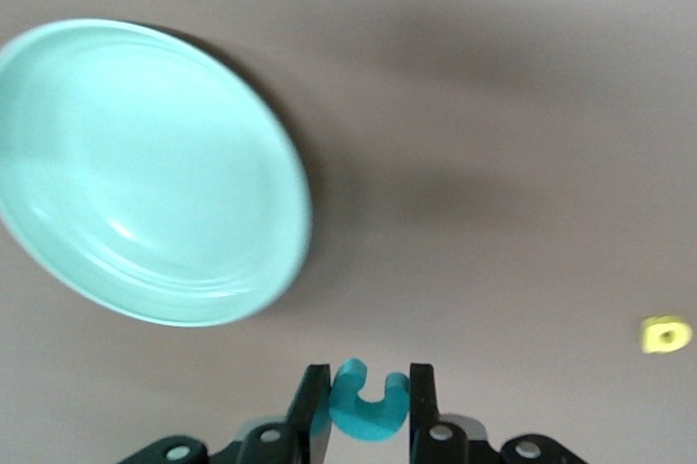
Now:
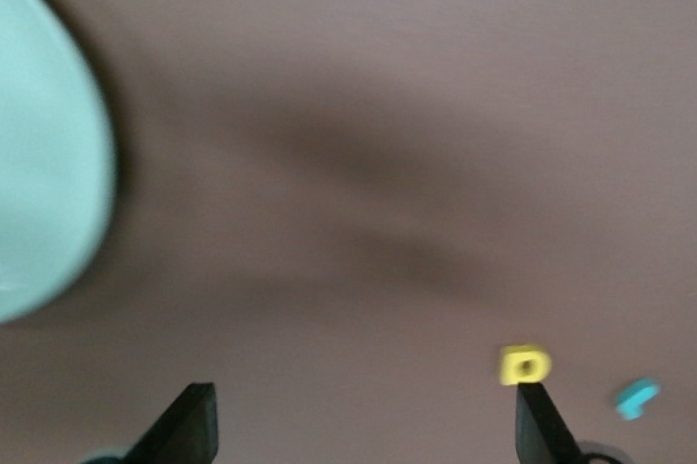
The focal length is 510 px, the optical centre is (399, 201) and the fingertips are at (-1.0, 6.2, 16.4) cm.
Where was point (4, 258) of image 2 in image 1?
[239, 268]
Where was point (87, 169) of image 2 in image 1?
[289, 191]
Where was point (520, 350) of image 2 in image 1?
[660, 322]
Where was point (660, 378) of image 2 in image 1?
out of view
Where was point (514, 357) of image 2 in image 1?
[655, 329]
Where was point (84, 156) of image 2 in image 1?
[285, 181]
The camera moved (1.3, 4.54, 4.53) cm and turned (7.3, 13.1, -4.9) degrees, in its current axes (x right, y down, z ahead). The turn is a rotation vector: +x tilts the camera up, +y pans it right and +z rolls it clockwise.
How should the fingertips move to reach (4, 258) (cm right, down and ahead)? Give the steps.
In image 1: (239, 268)
Lens distortion: small
Corrected for the turn = (239, 268) rotated by (-7.3, -13.1, 4.9) degrees = (83, 326)
Disparity in x = 83 - 4 = 79 px
Pixels from centre = 83 - 399 = -316 px
Depth = (focal length * move right - pixels from centre * move ahead) / disparity = (510 * 1.3 - (-316) * 4.53) / 79 = (663 - (-1431.48)) / 79 = 2094.48 / 79 = 26.5 cm
Right of the camera: about -20.8 cm
Down from the camera: about 3.0 cm
From the fingertips = (right, down, depth) - fingertips = (-20.8, 3.0, 26.5) - (-1.0, 6.2, 16.4) = (-19.8, -3.2, 10.1) cm
Between the fingers? no
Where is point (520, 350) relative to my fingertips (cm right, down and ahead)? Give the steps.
In image 1: (660, 322)
Lens distortion: small
Corrected for the turn = (660, 322) rotated by (-7.3, -13.1, 4.9) degrees = (520, 397)
Disparity in y = 397 - 350 = 47 px
Pixels from centre = 397 - 201 = 196 px
Depth = (focal length * move down - pixels from centre * move ahead) / disparity = (510 * 4.54 - 196 * 4.53) / 47 = (2315.4 - 887.88) / 47 = 1427.52 / 47 = 30.4 cm
Right of the camera = (x - centre x) * depth / focal length = (520 - 399) * 30.4 / 510 = 7.2 cm
Down from the camera = (y - centre y) * depth / focal length = (350 - 201) * 30.4 / 510 = 8.9 cm
From the fingertips = (right, down, depth) - fingertips = (7.2, 8.9, 30.4) - (-1.0, 6.2, 16.4) = (8.2, 2.7, 14.0) cm
Between the fingers? no
